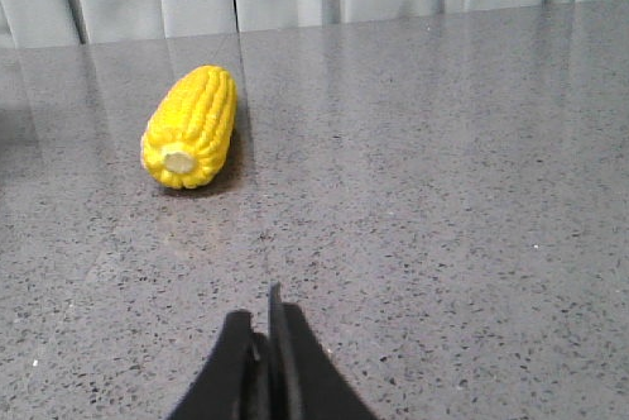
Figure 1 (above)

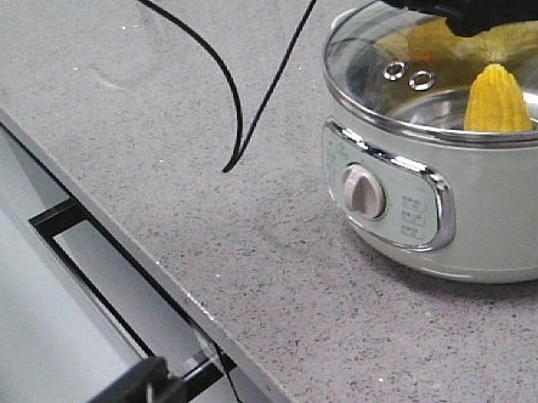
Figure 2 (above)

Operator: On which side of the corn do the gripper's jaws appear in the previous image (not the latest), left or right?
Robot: right
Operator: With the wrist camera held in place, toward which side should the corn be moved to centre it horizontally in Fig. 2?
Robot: left
